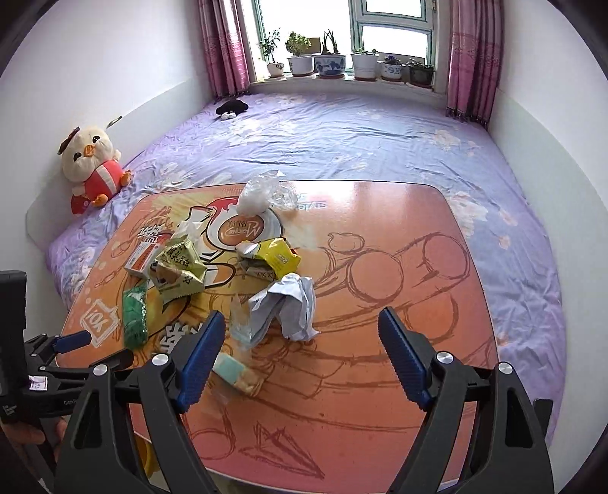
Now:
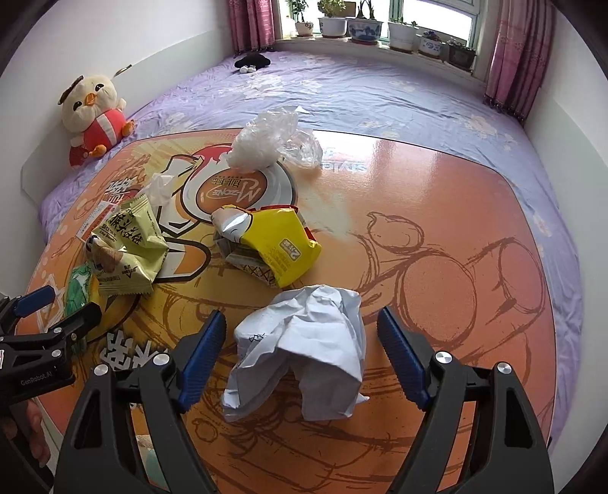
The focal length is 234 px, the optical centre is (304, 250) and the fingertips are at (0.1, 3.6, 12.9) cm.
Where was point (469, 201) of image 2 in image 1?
[402, 213]
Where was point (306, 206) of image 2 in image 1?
[289, 235]
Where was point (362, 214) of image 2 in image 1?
[324, 235]
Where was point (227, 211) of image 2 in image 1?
[244, 244]
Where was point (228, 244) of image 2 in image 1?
[247, 261]
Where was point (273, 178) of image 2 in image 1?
[267, 219]
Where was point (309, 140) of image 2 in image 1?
[288, 191]
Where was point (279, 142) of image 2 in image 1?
[268, 195]
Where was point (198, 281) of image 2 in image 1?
[230, 284]
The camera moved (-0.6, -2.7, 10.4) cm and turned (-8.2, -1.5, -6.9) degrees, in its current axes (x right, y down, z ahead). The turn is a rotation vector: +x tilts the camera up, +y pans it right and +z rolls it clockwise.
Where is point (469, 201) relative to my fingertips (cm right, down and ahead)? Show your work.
Same point in image 1: (402, 213)
Lens distortion: too large to triangulate
Depth: about 16.7 cm
Right of the camera: about 14.7 cm
Down from the camera: about -4.3 cm
Offset = (right, down, depth) - fingertips = (14.7, -4.3, 16.7) - (0.1, 3.6, 12.9) = (14.6, -7.9, 3.8) cm
Between the fingers? no
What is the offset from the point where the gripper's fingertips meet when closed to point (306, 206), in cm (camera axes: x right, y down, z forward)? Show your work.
Same point in image 1: (289, 235)
Lens distortion: small
Without the rotation = (289, 235) rotated by (8.2, 1.5, 6.9) degrees = (299, 200)
Disparity in x = 299 - 306 = -7 px, too small to triangulate
Depth: about 16.8 cm
Right of the camera = (x - centre x) * depth / focal length = (306 - 304) * 16.8 / 234 = 0.1 cm
Down from the camera = (y - centre y) * depth / focal length = (206 - 250) * 16.8 / 234 = -3.2 cm
Offset = (right, down, depth) - fingertips = (0.1, -3.2, 16.8) - (0.1, 3.6, 12.9) = (0.0, -6.8, 3.9) cm
Between the fingers? no
